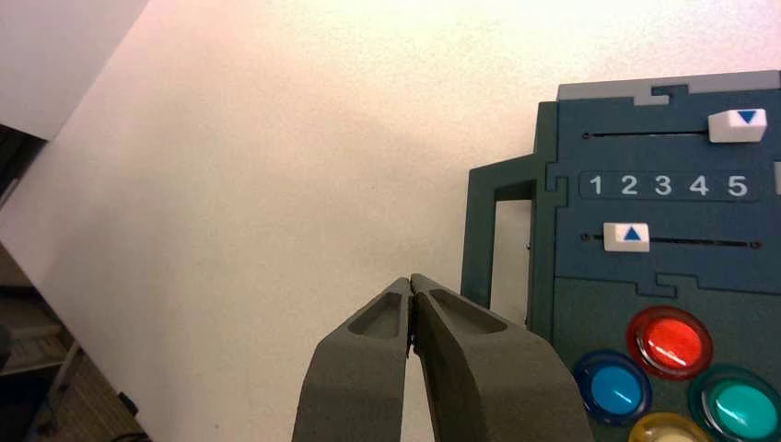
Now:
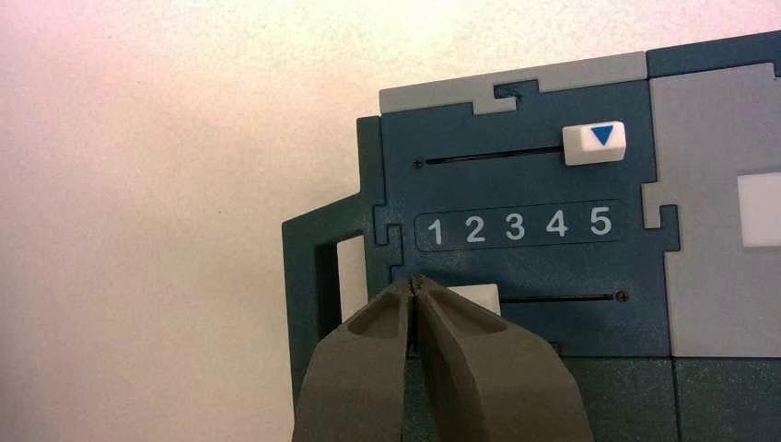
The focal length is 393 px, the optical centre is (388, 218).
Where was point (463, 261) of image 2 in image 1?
[618, 207]
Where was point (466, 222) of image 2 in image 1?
[622, 179]
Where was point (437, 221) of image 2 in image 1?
[598, 177]
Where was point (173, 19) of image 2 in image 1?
[360, 44]
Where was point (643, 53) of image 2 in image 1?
[776, 71]
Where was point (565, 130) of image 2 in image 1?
[711, 117]
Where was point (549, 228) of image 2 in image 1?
[692, 188]
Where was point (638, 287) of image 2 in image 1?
[771, 238]
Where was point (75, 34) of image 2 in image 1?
[282, 49]
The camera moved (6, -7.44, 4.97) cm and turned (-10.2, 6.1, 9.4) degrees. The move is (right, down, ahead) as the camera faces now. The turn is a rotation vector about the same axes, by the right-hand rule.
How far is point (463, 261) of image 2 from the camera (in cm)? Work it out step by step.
In image 1: (618, 207)
Lens distortion: small
Corrected for the turn = (618, 207) rotated by (10.2, -6.1, -9.4) degrees = (560, 105)
Disparity in y = 105 - 261 = -156 px
Pixels from centre = 105 - 218 = -113 px
Depth = (focal length * move down - pixels from centre * move ahead) / disparity = (393 * (-7.44) - (-113) * 4.97) / (-156) = (-2923.92 - (-561.61)) / (-156) = -2362.31 / (-156) = 15.1 cm
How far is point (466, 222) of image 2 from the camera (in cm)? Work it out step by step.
In image 1: (622, 179)
Lens distortion: small
Corrected for the turn = (622, 179) rotated by (10.2, -6.1, -9.4) degrees = (562, 76)
Disparity in y = 76 - 222 = -146 px
Pixels from centre = 76 - 218 = -142 px
Depth = (focal length * move down - pixels from centre * move ahead) / disparity = (393 * (-7.44) - (-142) * 4.97) / (-146) = (-2923.92 - (-705.74)) / (-146) = -2218.18 / (-146) = 15.2 cm
